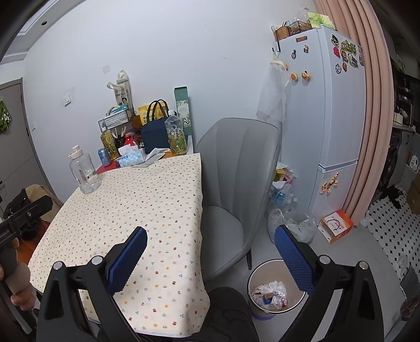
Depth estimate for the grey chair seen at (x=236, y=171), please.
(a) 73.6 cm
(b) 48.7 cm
a
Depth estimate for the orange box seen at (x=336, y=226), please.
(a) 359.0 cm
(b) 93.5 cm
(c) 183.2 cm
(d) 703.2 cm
b
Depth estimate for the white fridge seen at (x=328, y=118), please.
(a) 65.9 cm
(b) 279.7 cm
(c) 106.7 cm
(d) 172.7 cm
a
